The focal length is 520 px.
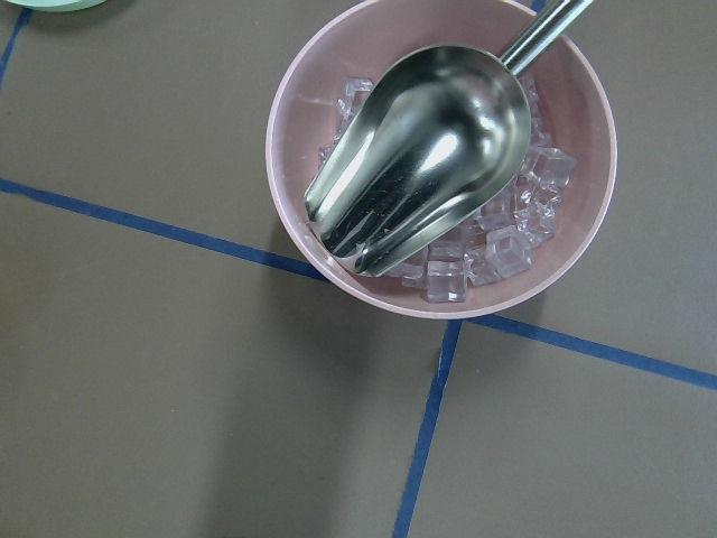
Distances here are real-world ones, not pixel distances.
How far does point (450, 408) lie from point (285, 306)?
0.140 m

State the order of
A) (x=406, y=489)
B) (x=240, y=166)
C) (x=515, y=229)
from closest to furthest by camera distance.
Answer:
(x=515, y=229), (x=406, y=489), (x=240, y=166)

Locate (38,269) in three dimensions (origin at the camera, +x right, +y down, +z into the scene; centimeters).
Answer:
(-24.3, 0.2, 39.2)

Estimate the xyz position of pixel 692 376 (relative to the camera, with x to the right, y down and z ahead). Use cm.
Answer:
(23.5, 7.7, 36.5)

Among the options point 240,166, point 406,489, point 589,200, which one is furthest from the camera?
point 240,166

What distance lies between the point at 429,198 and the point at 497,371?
14.0 cm

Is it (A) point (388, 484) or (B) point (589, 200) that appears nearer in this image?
(B) point (589, 200)

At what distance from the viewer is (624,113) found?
39.4cm

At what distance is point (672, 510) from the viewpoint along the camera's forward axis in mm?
352

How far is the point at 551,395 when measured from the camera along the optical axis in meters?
0.366

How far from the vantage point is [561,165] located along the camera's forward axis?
33.0 cm

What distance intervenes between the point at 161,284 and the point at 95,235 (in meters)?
0.065

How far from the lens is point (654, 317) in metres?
0.371

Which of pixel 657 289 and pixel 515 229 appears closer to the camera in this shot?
pixel 515 229

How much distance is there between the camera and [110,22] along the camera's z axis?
42.0cm

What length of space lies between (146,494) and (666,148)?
0.456m

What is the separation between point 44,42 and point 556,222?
1.383ft

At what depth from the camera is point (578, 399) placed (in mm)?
365

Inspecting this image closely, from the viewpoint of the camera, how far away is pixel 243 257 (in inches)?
15.28

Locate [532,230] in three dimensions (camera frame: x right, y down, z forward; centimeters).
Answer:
(11.1, -2.4, 33.3)

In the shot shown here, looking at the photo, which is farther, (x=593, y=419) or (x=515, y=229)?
(x=593, y=419)

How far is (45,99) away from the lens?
0.412 m

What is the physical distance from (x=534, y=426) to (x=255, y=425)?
197 mm
